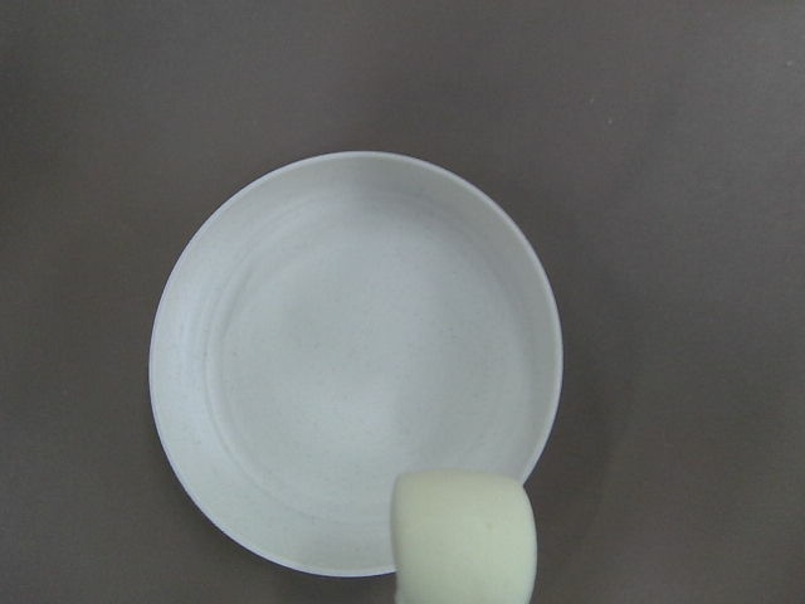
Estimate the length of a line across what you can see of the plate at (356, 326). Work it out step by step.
Actual size ≈ 20.0 cm
Edges: (177, 475), (525, 237)
Size in the image = √((525 - 177)² + (475 - 237)²) = 422 px
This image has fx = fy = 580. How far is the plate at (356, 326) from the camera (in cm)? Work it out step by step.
Depth = focal length · actual size / size in the image = 580 · 20.0 / 422 = 27.5 cm
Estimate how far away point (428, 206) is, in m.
0.29
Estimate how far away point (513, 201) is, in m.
0.30
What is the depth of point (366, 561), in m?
0.26
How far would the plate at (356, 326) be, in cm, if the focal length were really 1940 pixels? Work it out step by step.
Depth = focal length · actual size / size in the image = 1940 · 20.0 / 422 = 91.9 cm
